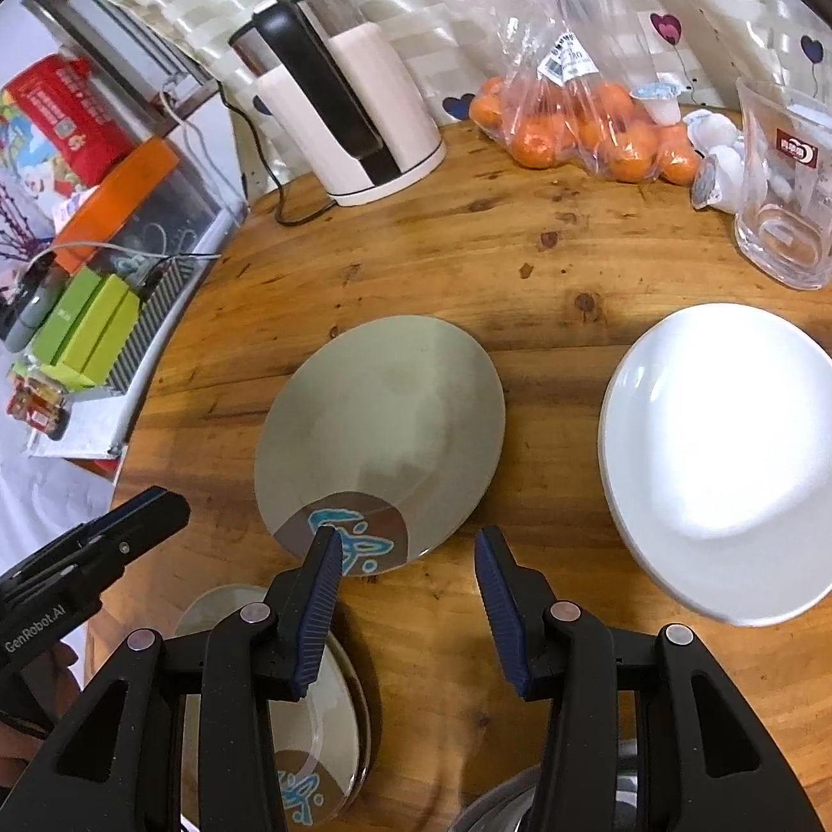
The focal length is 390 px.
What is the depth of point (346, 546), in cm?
18.3
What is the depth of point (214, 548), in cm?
24.4
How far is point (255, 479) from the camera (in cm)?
22.3
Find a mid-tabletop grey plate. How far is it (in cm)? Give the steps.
Position in the image: (383, 436)
Opposite edges: (281, 545), (481, 345)
Apparent span = √((481 - 281)² + (545 - 345)²) = 283 px
Real span ≈ 14.8 cm
Distance = focal length · real span / apparent span = 390 · 14.8 / 283 = 20.4 cm
